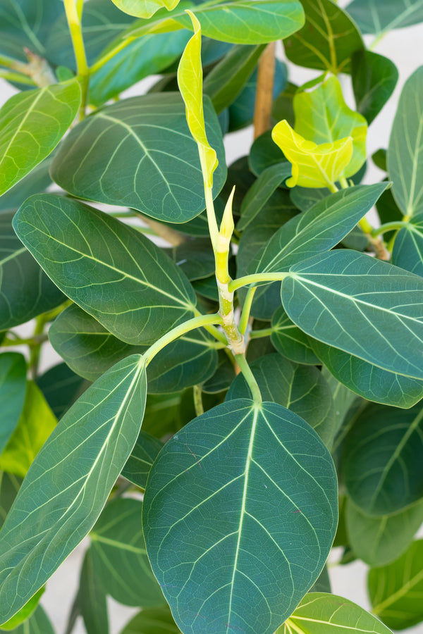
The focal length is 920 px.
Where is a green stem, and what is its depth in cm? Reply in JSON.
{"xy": [180, 332], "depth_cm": 69.6}
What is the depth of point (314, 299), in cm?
65.4
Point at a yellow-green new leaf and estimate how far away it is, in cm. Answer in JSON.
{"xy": [196, 99], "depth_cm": 62.2}
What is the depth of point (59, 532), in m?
0.64
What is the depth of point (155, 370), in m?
0.79
